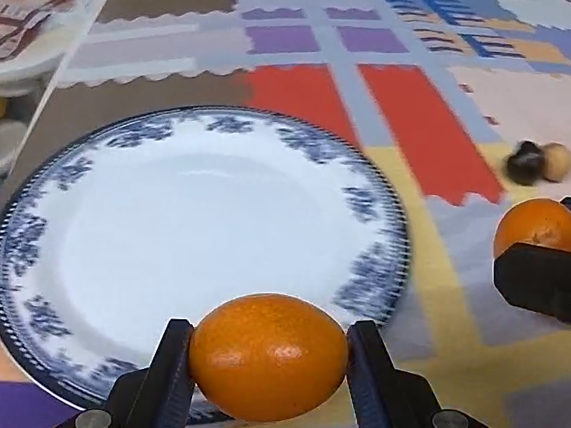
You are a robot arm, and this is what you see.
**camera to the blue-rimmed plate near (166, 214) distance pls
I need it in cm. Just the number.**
25.8

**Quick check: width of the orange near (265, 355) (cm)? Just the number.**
3.8

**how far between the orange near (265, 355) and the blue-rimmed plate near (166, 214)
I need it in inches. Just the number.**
6.6

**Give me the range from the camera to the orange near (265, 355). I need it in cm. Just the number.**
10.1

